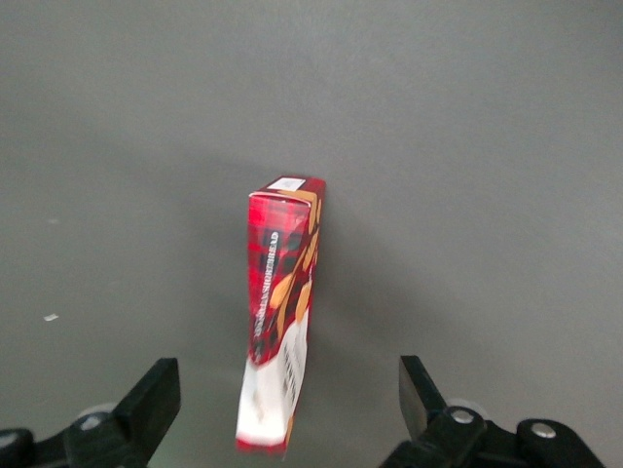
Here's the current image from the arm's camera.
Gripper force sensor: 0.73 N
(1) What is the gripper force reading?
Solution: 0.73 N
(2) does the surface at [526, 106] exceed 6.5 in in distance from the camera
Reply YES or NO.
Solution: YES
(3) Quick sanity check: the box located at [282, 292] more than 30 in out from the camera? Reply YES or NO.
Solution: NO
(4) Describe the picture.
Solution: A narrow red and white box with a plaid pattern sits on a plain grey surface, with black gripper fingers at the bottom corners.
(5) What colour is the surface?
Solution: Grey
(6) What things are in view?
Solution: A small box and two black gripper fingers
